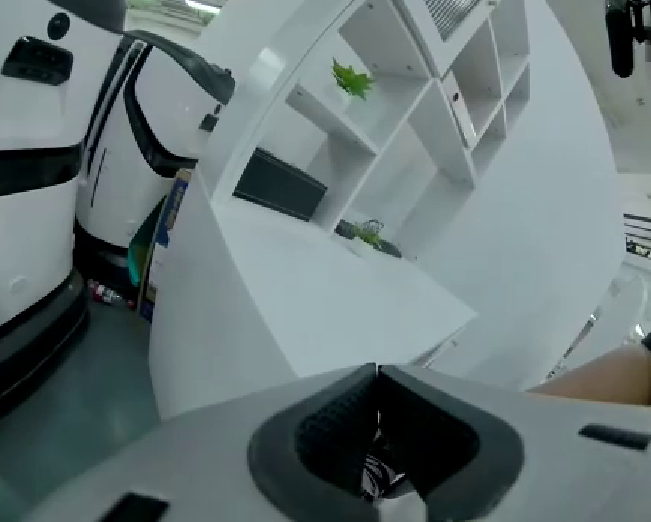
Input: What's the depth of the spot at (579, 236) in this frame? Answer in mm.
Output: 1048 millimetres
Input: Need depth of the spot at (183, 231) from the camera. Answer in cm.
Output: 45.7 centimetres
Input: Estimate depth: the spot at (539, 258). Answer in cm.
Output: 109.2 centimetres
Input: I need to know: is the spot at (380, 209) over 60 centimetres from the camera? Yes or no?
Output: yes
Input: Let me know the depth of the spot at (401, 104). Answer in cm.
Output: 46.4 centimetres
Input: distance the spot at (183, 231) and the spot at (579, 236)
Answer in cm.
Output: 227.7 centimetres
